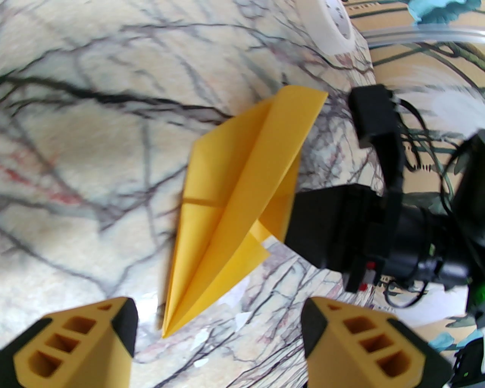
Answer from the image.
Counting pixel columns from the left edge, does the roll @ (333, 26) sit in a lower-numbered column than the plane @ (235, 197)? -> No.
Suppose the frame were flipped horizontally; would the plane @ (235, 197) then be rightward of the roll @ (333, 26)? -> Yes.
